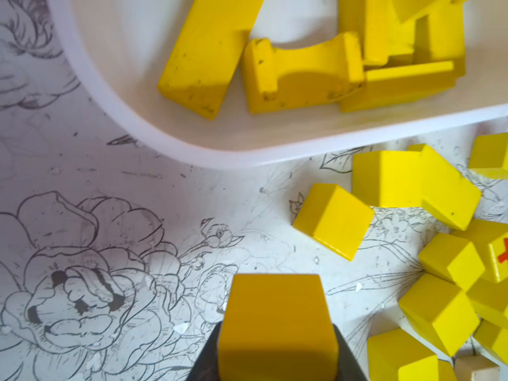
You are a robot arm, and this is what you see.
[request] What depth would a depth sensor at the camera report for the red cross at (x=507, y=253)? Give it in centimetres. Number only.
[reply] 17.9
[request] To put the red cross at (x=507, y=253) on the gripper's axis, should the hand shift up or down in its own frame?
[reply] down
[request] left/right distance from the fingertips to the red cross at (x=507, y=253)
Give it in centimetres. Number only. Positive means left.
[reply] -15.3
